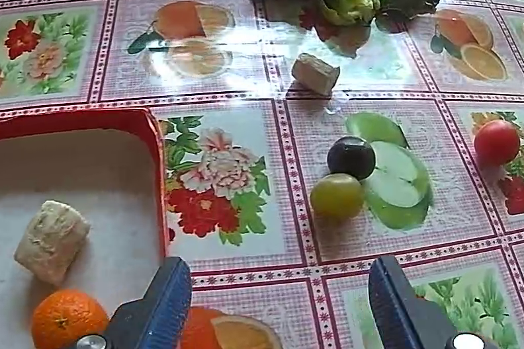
<question>In this photo, with respect to the small red tomato near <499, 137>, does the smooth round green fruit near <337, 196> appear left or right?</question>
<answer>left</answer>
<question>Is the width of the smooth round green fruit near <337, 196> larger than 10 mm? True or false?</question>
<answer>true</answer>
<question>Which way in the image, up or down, should the robot move the smooth round green fruit near <337, 196> to put it at the small red tomato near <499, 137>?</question>
<answer>up</answer>
